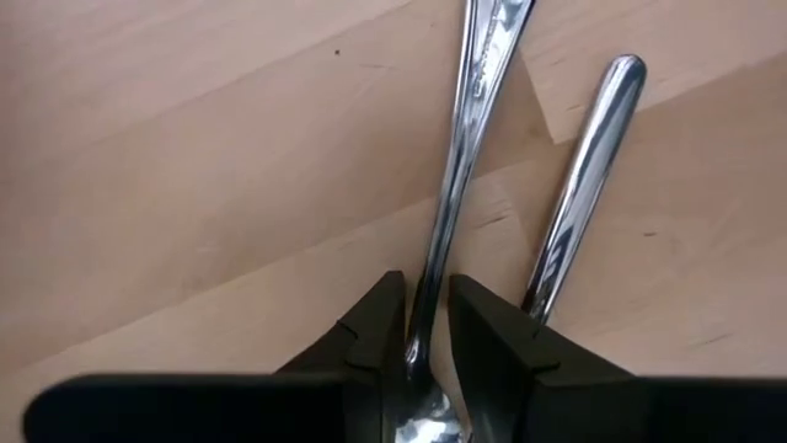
Prompt: If the gripper moves right in the camera's view, relative to the slim shiny handle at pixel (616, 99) is it heading away from it or toward it?
Response: Toward it.

Prompt: To approach the slim shiny handle from its side facing away from the gripper, should you come in from the left or right, in the camera's view?
Response: Right.

